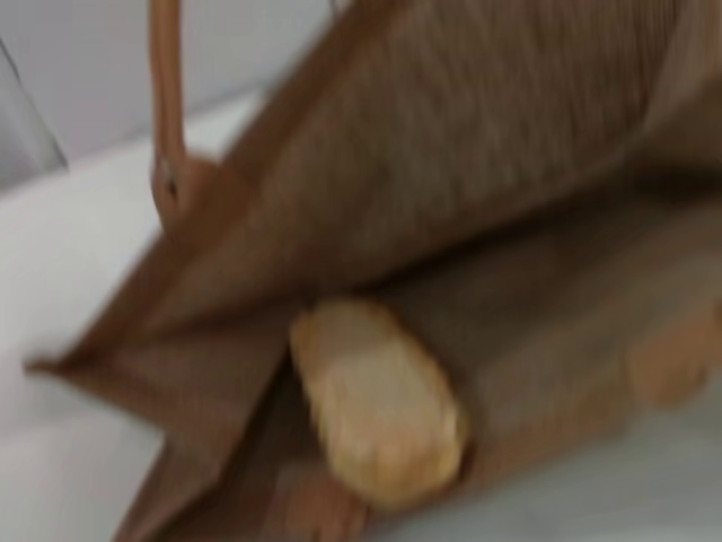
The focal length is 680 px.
Which one is more distant from the lens: pixel (77, 112) or the bread seen at (378, 401)? Use a full sentence. -> Of pixel (77, 112) and the bread seen at (378, 401), the more remote from the camera is pixel (77, 112).
Which one is more distant from the lens: pixel (130, 66) or pixel (202, 359)? Use a full sentence. -> Of pixel (130, 66) and pixel (202, 359), the more remote from the camera is pixel (130, 66).
Which one is more distant from the lens: pixel (17, 197) or pixel (642, 433)? Use a full sentence. -> Of pixel (17, 197) and pixel (642, 433), the more remote from the camera is pixel (17, 197).
Which one is more distant from the lens: pixel (225, 334) or pixel (2, 160)? Use a full sentence. -> Of pixel (225, 334) and pixel (2, 160), the more remote from the camera is pixel (2, 160).
Next, the distance between the bread seen at (378, 401) and pixel (77, 112). Use a full sentence. -> Taking depth into account, the bread seen at (378, 401) and pixel (77, 112) are 65.2 cm apart.
Now find how far pixel (130, 66) is from pixel (202, 359). Use a full sentence. -> The direct distance between pixel (202, 359) and pixel (130, 66) works out to 58.6 cm.
